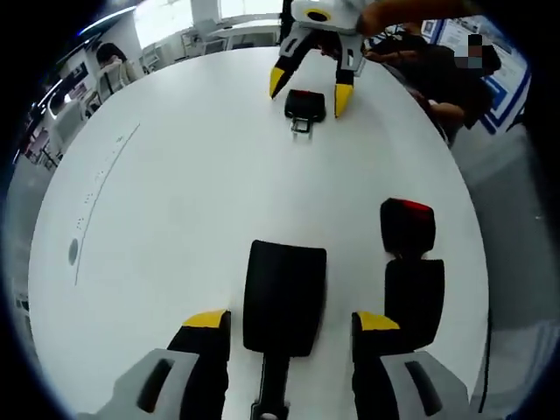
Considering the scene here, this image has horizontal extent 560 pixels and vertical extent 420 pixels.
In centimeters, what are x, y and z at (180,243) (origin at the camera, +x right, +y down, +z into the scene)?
(-9.6, 1.7, 14.3)

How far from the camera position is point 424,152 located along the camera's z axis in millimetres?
206

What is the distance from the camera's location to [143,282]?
4.99 inches

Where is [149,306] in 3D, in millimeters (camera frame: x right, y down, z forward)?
(-126, 74, 119)

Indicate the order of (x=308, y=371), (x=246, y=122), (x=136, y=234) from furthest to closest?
1. (x=246, y=122)
2. (x=136, y=234)
3. (x=308, y=371)

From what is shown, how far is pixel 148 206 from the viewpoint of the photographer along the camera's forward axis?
0.155m

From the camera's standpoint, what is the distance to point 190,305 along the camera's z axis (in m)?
0.124

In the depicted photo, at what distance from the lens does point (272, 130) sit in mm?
196

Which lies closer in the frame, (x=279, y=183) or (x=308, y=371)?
(x=308, y=371)

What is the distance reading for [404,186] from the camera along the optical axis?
0.176 meters

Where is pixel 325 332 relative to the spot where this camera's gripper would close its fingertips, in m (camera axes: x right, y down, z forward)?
(0.025, 0.024, 0.006)

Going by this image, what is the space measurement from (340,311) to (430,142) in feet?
0.976

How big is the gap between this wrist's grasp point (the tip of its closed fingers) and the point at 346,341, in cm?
5.3

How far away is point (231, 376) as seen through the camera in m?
0.104

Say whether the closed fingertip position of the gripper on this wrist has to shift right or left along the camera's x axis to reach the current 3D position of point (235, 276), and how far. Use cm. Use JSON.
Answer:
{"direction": "left", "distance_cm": 4.5}

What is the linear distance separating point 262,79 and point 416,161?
289mm

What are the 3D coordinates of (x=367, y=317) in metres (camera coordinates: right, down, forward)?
(0.046, 0.054, 0.092)

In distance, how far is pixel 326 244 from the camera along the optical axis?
0.148 metres

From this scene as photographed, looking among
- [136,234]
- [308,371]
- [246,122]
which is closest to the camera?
[308,371]

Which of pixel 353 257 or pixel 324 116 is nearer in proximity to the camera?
pixel 353 257

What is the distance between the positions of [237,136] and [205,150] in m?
0.041

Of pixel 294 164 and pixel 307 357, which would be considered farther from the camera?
pixel 294 164

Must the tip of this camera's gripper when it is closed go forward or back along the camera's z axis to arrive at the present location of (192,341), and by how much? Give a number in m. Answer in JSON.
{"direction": "back", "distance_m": 0.049}

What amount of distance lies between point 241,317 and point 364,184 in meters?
0.165

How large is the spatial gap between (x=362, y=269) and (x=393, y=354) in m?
0.088

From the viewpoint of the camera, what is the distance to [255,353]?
0.113 metres

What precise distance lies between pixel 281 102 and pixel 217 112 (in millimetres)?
92
